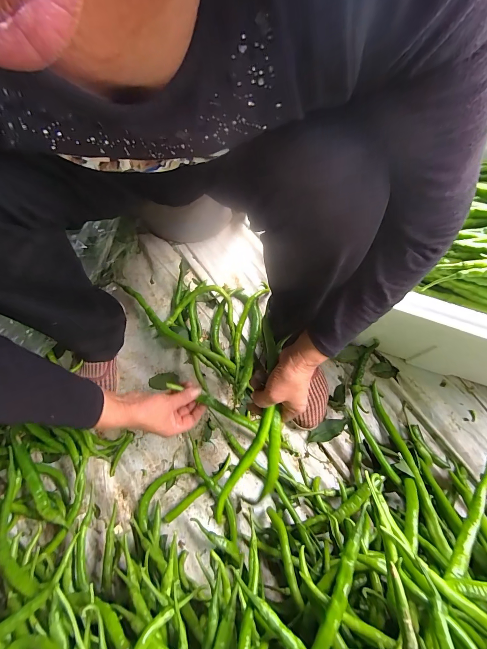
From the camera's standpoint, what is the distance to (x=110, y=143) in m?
0.209

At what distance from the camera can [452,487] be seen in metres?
0.496

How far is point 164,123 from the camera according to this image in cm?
18.8

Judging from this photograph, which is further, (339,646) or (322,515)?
(322,515)

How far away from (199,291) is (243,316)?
0.114m

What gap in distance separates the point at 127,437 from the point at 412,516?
0.467 metres

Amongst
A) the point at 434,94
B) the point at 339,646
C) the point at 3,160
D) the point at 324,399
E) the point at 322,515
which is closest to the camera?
the point at 434,94

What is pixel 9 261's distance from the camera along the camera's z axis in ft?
0.873

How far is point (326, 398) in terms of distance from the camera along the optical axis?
0.555 metres

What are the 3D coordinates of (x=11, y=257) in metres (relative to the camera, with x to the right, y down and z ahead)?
(-0.211, -0.061, 0.266)

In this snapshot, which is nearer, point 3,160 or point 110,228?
point 3,160

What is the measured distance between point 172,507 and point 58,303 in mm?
370

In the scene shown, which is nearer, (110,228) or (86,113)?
(86,113)

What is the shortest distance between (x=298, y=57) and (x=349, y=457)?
1.854 feet

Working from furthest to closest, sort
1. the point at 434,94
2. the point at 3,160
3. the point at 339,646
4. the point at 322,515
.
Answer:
the point at 322,515, the point at 339,646, the point at 3,160, the point at 434,94

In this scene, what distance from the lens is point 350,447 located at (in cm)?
54.1

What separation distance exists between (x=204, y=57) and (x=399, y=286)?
268mm

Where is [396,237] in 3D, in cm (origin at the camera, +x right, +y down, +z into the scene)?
(14.7, -8.4, 28.2)

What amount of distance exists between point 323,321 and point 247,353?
26.1cm

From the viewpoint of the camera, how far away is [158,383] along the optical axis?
573 millimetres

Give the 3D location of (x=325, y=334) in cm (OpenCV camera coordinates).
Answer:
(9.9, 1.2, 35.4)

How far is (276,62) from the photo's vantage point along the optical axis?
0.494 feet

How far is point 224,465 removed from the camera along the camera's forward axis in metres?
0.517
